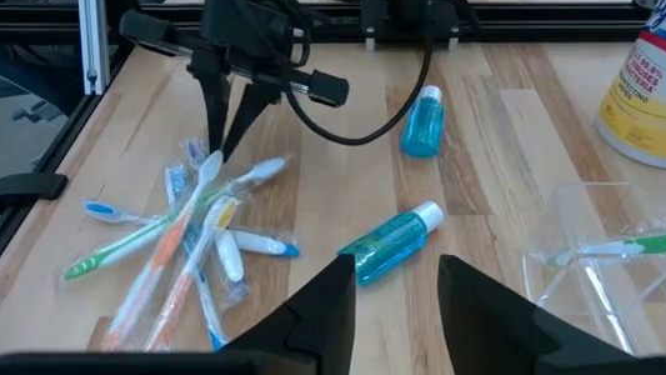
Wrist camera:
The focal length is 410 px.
Which one is more in the foreground, the spot at (455, 75) or the spot at (579, 141)?
Looks like the spot at (579, 141).
The spot at (14, 98) vs the spot at (649, 319): is the first one farther from the camera?
yes
Compute the depth of the spot at (254, 40) in camera coordinates. (Unit: cm)
Around 30.7 centimetres.
